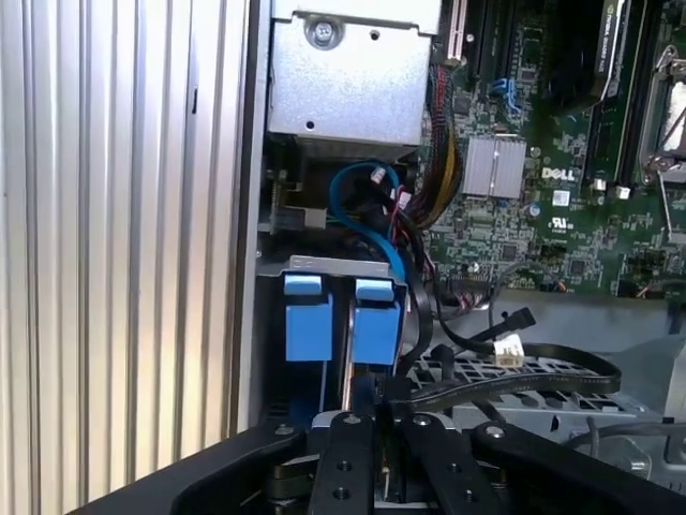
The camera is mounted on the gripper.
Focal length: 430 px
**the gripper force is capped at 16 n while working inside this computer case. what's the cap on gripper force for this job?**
the gripper force is capped at 16 n.

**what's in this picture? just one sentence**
a black gripper reaching into the open case of a dell computer, with cables, blue plastic parts and a green circuit board in view.

**closer to camera: the surface at (23, 32) or the surface at (313, 109)?**
the surface at (313, 109)

**need distance the surface at (622, 164) to the perforated grey cage at (527, 412)
Use centimeters.**
20.4 centimetres

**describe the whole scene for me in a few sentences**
an opened dell computer sits under a black gripper, with its green circuit board showing on the right and a silver metal box near the top. two blue plastic pieces sit in a bay in the middle, with a blue cable and bundles of coloured wires running nearby. a ridged, pale metallic surface fills the left side.

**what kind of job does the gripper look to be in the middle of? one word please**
disassembly

